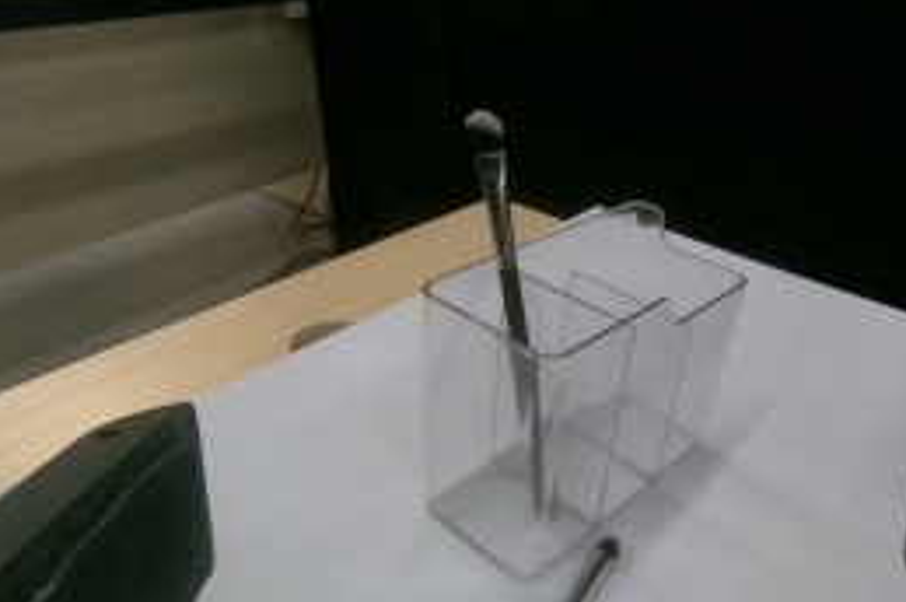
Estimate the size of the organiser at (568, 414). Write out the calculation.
Actual span ≈ 14.6 cm
Edge pixels: (428, 483), (688, 254)
Apparent span = √((688 − 428)² + (483 − 254)²) = 346 px
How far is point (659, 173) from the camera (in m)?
0.870
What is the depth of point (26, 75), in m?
1.234
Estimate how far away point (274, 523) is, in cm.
30.0
